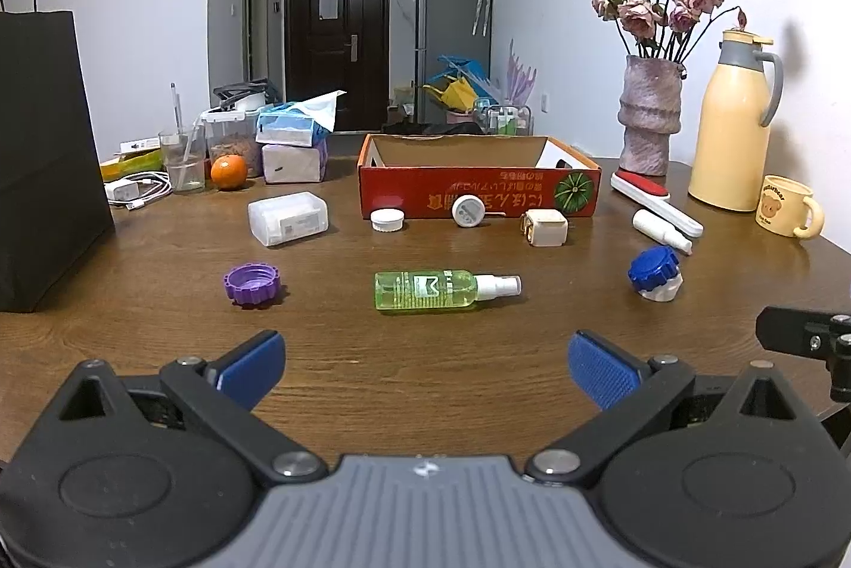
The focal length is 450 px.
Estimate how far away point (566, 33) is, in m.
1.835
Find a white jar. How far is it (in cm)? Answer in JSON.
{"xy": [662, 291], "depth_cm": 39.2}
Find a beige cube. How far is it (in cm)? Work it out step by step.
Position in the image: (545, 229)
Edge pixels: (545, 209), (545, 247)
Size in the image = 247 - 209 = 38 px
Physical size: about 4.6 cm
Depth = focal length * physical size / size in the image = 450 * 4.6 / 38 = 54.5 cm
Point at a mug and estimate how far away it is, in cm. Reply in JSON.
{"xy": [788, 208], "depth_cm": 53.6}
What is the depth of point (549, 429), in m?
0.258
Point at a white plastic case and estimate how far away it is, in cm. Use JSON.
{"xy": [288, 218], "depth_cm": 50.1}
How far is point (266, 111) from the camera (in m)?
0.707
